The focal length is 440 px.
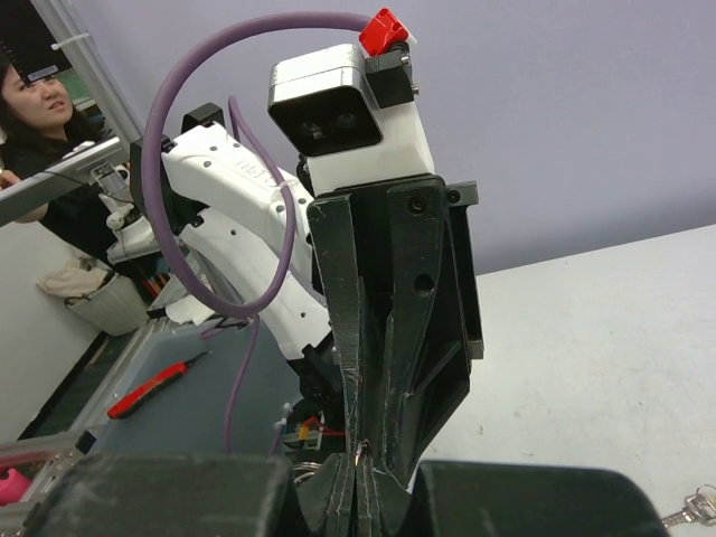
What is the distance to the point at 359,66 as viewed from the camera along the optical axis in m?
0.175

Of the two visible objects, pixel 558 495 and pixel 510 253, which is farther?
pixel 510 253

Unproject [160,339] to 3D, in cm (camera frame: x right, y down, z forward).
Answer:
(-41.0, 15.3, 92.1)

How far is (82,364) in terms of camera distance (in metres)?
2.451

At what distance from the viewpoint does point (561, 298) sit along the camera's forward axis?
639 mm

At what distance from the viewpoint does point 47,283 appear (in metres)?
2.329

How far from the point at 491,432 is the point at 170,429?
0.492 m

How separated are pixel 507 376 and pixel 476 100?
386mm

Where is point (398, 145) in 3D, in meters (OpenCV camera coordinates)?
(0.019, -0.053, 0.194)

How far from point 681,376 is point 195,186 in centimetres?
54.9

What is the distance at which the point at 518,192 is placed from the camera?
0.707 meters

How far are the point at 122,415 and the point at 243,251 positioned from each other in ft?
1.527

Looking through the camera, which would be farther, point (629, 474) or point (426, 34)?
point (426, 34)

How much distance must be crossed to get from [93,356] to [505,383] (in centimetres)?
262.7

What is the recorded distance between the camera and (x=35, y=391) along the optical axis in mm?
2195

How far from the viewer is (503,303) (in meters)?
0.670

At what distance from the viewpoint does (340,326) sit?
179 mm

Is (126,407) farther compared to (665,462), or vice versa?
(126,407)

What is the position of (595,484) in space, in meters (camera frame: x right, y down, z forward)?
(0.021, 0.019, 0.038)

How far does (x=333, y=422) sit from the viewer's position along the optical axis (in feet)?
1.834

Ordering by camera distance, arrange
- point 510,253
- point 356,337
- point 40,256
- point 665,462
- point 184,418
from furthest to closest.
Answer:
point 40,256 → point 510,253 → point 184,418 → point 665,462 → point 356,337

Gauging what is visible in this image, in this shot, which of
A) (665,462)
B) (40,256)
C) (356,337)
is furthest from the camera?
(40,256)

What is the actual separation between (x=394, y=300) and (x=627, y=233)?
2.338 ft
